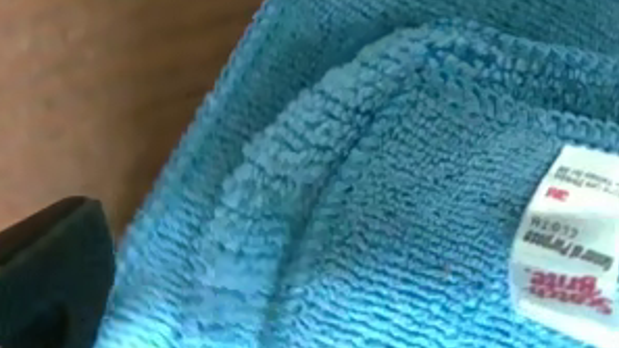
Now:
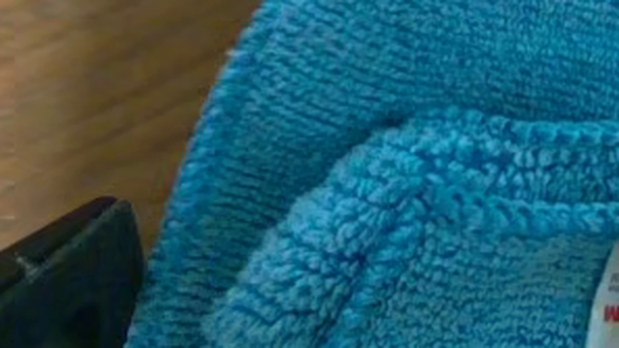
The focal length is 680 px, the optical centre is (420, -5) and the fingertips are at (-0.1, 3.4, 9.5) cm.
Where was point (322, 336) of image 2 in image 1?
[334, 169]
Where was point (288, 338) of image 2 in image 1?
[310, 164]
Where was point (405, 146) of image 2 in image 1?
[418, 39]
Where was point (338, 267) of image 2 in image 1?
[354, 118]
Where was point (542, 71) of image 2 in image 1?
[528, 9]
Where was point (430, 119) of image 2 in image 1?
[440, 25]
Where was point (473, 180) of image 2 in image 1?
[462, 69]
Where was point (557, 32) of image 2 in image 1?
out of view
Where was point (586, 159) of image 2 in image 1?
[551, 72]
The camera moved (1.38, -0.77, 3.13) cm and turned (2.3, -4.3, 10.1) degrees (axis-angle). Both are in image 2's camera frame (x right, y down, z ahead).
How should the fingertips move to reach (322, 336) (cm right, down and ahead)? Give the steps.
Same point in image 1: (334, 169)
Lens distortion: small
With the camera's turn undone = (334, 169) rotated by (-2.3, 4.3, -10.1) degrees = (419, 205)
Parallax in y = 205 − 336 = -131 px
Pixels from centre = 205 − (-5) = 210 px
Depth = (focal length × move down − pixels from centre × move ahead) / parallax = (680 × (-0.77) − 210 × 3.13) / (-131) = (-523.6 − 657.3) / (-131) = -1180.9 / (-131) = 9.0 cm
Right of the camera = (x − centre x) × depth / focal length = (322 − 420) × 9.0 / 680 = -1.3 cm
Down from the camera = (y − centre y) × depth / focal length = (336 − (-5)) × 9.0 / 680 = 4.5 cm
Offset = (right, down, depth) − fingertips = (-1.3, 4.5, 9.0) − (-0.1, 3.4, 9.5) = (-1.2, 1.1, -0.5) cm
Between the fingers? yes
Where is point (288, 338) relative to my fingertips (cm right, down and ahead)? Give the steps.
Same point in image 1: (310, 164)
Lens distortion: small
With the camera's turn undone = (310, 164) rotated by (-2.3, 4.3, -10.1) degrees = (394, 204)
Parallax in y = 204 − 338 = -134 px
Pixels from centre = 204 − (-5) = 209 px
Depth = (focal length × move down − pixels from centre × move ahead) / parallax = (680 × (-0.77) − 209 × 3.13) / (-134) = (-523.6 − 654.17) / (-134) = -1177.77 / (-134) = 8.8 cm
Right of the camera = (x − centre x) × depth / focal length = (288 − 420) × 8.8 / 680 = -1.7 cm
Down from the camera = (y − centre y) × depth / focal length = (338 − (-5)) × 8.8 / 680 = 4.4 cm
Offset = (right, down, depth) − fingertips = (-1.7, 4.4, 8.8) − (-0.1, 3.4, 9.5) = (-1.6, 1.0, -0.7) cm
Between the fingers? yes
